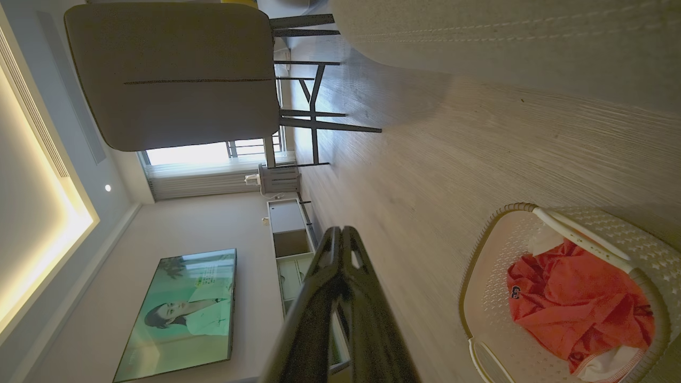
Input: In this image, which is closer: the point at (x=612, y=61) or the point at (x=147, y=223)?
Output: The point at (x=612, y=61), it seems.
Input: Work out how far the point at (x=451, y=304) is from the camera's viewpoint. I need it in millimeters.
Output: Its depth is about 776 millimeters.
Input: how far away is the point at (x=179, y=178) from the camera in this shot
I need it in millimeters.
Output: Roughly 3851 millimeters from the viewpoint.
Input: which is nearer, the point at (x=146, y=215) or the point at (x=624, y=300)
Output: The point at (x=624, y=300) is nearer the lens.
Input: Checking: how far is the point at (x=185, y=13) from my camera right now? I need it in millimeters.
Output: It's about 745 millimeters away.
